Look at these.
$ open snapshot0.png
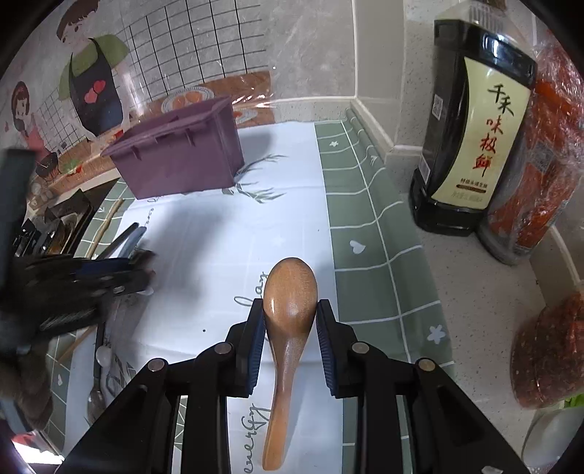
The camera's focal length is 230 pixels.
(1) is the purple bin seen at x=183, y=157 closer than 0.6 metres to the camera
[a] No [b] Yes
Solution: b
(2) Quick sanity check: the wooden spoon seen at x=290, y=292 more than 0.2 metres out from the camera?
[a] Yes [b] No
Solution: b
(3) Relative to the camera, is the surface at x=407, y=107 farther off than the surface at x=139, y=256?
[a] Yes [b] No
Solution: b
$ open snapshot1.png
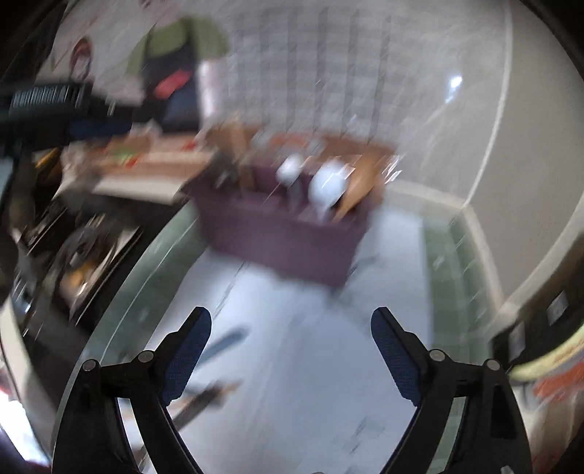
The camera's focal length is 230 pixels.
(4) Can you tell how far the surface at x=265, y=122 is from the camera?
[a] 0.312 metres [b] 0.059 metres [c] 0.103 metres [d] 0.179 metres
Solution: a
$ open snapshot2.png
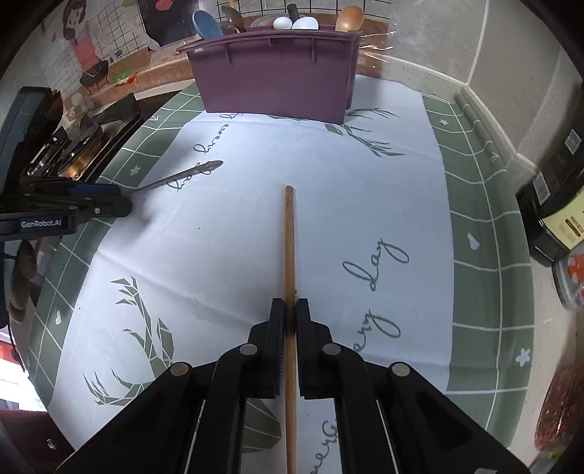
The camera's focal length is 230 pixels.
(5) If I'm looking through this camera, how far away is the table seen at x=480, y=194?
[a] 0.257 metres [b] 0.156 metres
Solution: b
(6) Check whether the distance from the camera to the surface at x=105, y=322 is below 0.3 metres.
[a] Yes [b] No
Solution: a
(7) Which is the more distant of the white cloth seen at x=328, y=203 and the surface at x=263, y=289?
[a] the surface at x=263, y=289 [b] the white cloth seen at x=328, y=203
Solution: b
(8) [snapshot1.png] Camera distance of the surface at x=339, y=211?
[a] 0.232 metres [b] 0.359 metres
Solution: a
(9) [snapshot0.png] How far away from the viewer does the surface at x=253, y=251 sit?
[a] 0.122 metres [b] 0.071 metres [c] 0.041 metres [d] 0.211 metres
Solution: d
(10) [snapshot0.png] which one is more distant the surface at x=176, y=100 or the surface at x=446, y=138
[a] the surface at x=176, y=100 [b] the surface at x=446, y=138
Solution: a
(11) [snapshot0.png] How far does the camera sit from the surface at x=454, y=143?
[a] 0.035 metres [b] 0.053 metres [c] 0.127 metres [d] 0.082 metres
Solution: c
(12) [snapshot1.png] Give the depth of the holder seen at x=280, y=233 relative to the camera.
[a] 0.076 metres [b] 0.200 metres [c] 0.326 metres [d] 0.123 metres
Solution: b
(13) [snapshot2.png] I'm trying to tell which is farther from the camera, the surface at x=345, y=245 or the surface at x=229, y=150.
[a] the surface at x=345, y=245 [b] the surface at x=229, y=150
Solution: b
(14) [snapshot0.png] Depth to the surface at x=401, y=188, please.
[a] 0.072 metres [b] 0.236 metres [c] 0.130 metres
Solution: b
